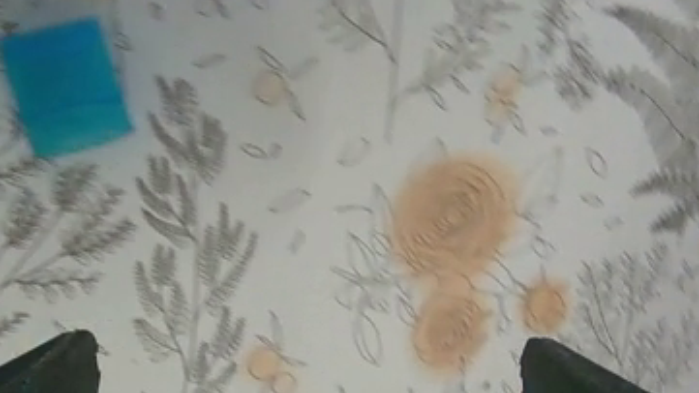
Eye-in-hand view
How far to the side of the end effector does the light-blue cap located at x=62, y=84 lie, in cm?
Around 6.2 cm left.

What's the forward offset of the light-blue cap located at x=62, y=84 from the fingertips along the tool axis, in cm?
Roughly 7.3 cm.

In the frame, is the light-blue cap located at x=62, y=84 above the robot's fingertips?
Yes.

